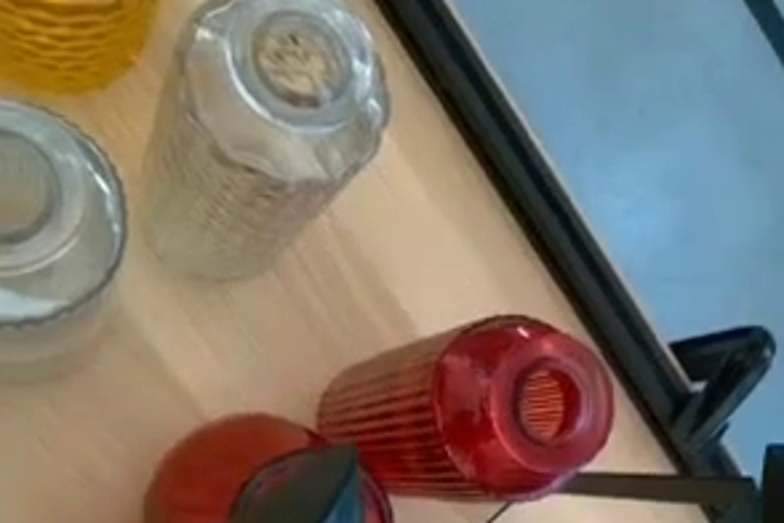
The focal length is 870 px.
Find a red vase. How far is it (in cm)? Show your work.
Pixel: (476, 412)
Endpoints: (465, 326), (465, 497)
Span in the image = 497 - 326 = 171 px
True span ≈ 4.5 cm
Distance = focal length × true span / span in the image = 870 × 4.5 / 171 = 22.9 cm
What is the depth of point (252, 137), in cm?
20.2
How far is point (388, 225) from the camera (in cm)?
38.6
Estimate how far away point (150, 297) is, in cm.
30.9
